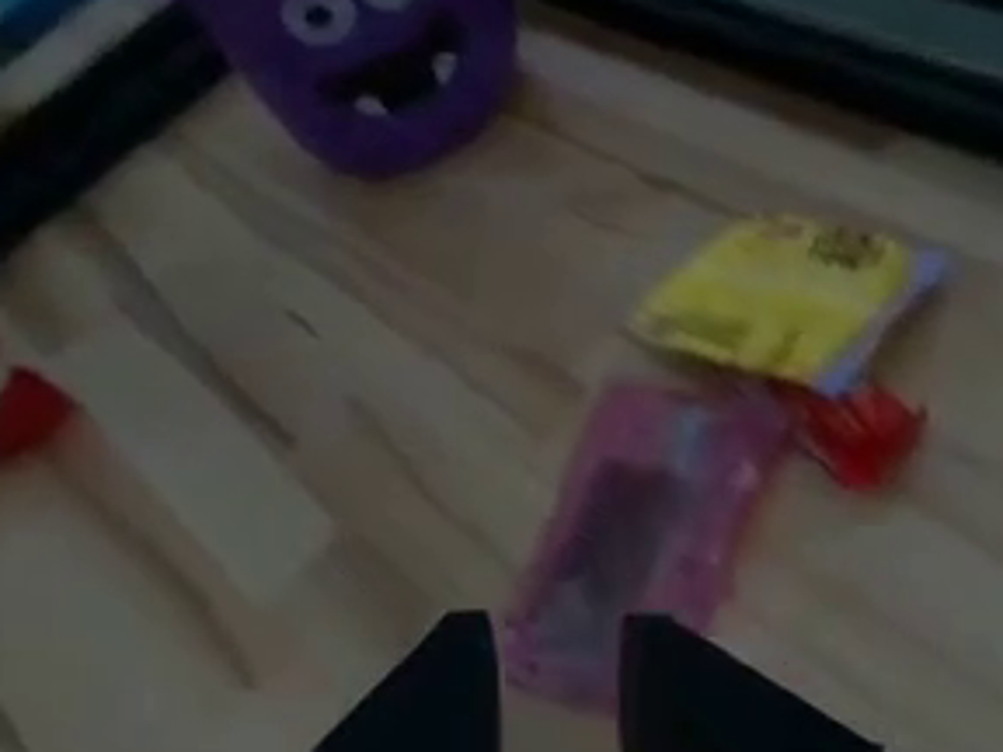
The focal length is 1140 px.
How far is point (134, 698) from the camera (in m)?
0.396
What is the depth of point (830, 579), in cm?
33.0
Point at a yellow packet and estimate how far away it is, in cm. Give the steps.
Location: (785, 287)
Endpoints: (673, 274), (888, 317)
Span in the image = √((888 − 673)² + (317 − 274)²) = 219 px
Real span ≈ 7.5 cm
Depth = focal length × real span / span in the image = 1140 × 7.5 / 219 = 39.0 cm
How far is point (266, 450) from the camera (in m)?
0.444
